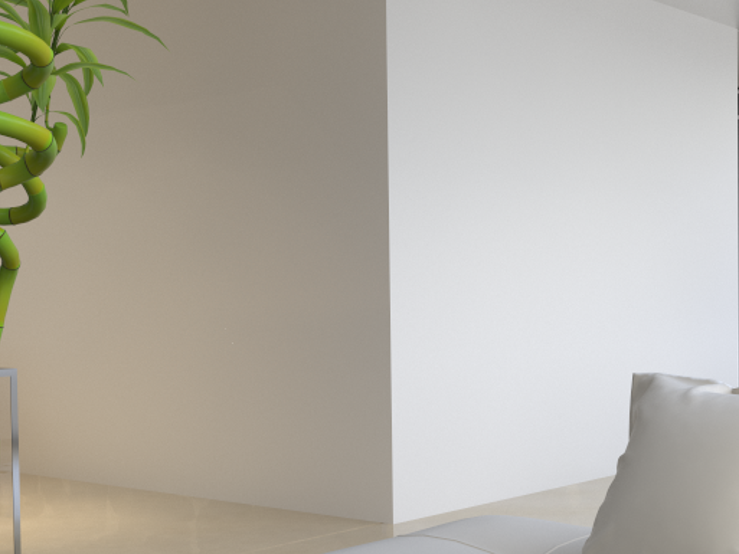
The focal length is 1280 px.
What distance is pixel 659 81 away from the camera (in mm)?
8126

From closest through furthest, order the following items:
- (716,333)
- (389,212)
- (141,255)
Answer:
(389,212)
(141,255)
(716,333)

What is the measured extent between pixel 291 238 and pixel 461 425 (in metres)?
1.28

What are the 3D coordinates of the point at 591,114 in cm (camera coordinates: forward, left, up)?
(749, -128, 94)

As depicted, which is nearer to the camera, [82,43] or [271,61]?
[271,61]

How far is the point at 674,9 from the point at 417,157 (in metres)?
2.91

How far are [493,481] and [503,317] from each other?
86 centimetres

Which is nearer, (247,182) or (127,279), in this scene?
(247,182)

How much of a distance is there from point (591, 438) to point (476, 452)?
1145mm

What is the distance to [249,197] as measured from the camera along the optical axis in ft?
21.9

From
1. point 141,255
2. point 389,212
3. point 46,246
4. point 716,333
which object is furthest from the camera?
point 716,333

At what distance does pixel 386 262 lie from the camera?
6069 millimetres

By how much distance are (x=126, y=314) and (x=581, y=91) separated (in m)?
2.91

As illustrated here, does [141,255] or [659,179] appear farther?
[659,179]

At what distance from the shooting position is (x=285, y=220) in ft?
21.3

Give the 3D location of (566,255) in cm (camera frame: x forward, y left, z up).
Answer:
(726, -111, 12)

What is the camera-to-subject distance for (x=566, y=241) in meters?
7.26

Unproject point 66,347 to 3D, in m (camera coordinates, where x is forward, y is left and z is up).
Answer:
(7.69, 1.84, -0.43)

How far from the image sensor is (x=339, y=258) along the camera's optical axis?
6.26 meters

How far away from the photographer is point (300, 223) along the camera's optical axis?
6430 millimetres

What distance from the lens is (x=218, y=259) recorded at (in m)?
6.82

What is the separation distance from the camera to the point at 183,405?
23.0ft

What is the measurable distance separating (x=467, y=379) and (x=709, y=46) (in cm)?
346
